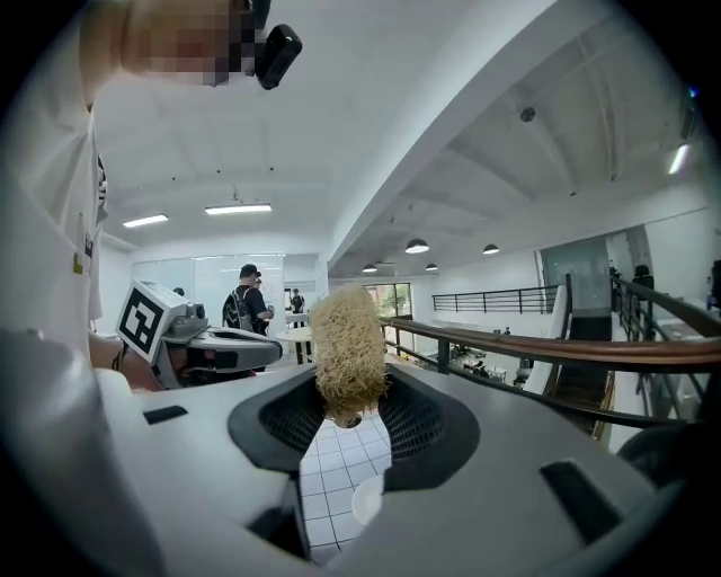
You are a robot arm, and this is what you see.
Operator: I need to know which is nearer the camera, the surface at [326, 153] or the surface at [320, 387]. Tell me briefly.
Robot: I'd say the surface at [320, 387].
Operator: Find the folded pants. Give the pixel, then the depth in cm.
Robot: I don't see the folded pants anywhere in the frame.
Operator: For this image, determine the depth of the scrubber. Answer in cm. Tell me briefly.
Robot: I'd say 9 cm.
